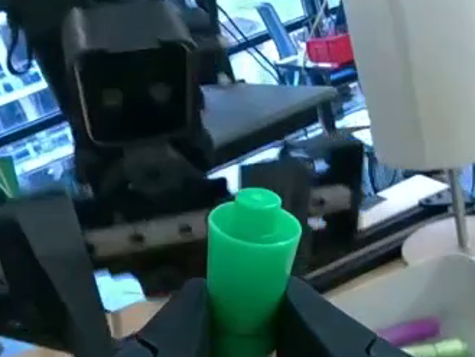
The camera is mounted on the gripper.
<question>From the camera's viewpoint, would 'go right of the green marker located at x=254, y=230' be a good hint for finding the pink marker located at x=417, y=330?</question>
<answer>yes</answer>
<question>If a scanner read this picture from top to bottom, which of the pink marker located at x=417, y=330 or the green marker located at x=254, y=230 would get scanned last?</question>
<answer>the pink marker</answer>
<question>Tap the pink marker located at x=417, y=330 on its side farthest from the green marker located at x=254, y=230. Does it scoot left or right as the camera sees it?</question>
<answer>left</answer>
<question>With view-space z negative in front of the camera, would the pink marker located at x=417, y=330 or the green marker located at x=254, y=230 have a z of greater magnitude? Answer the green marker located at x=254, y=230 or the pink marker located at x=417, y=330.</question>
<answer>the pink marker</answer>
